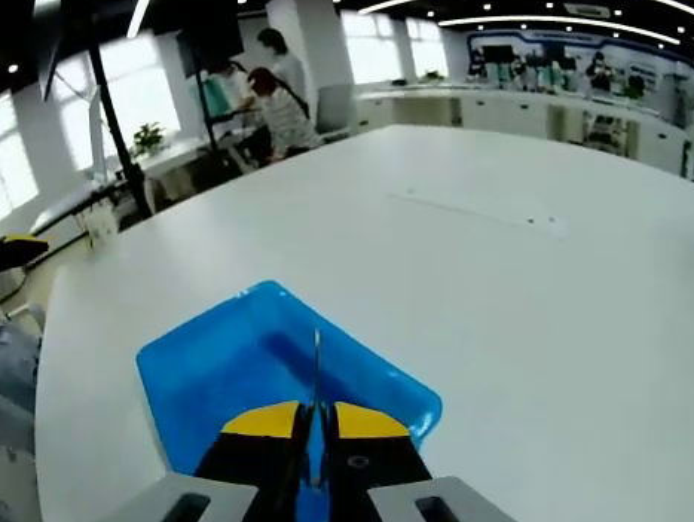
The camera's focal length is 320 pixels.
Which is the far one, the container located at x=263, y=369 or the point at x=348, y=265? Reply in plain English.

The farther one is the point at x=348, y=265.

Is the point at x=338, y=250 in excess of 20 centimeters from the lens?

Yes.

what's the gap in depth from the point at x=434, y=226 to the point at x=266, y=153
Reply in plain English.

The point at x=266, y=153 is farther by 199.6 centimeters.

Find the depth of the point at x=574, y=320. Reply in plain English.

21.3 centimeters from the camera.

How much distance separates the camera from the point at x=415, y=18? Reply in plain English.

It's roughly 497.4 centimeters from the lens.

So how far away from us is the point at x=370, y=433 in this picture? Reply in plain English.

8.0 centimeters.

